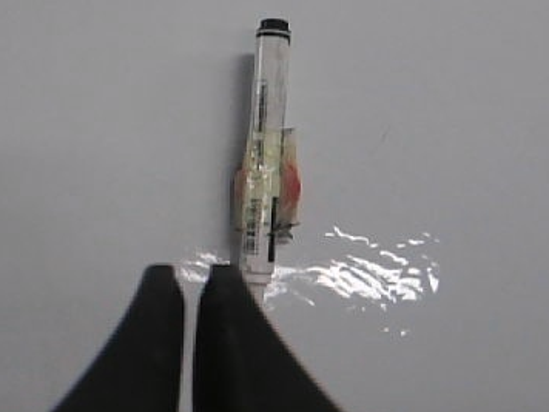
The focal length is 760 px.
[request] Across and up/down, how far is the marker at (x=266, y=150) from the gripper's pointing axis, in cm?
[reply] right 3.4cm / down 6.1cm
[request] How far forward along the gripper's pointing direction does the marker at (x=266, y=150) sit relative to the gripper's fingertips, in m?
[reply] around 0.200m
